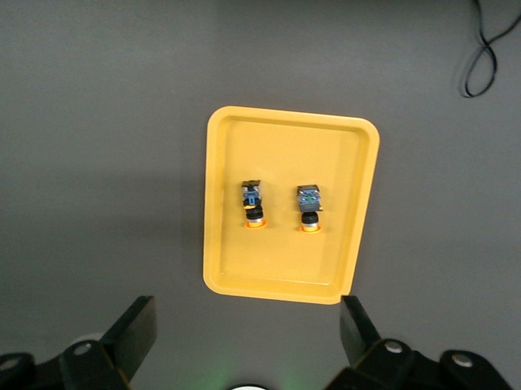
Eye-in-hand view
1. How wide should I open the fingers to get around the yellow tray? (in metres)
0.262
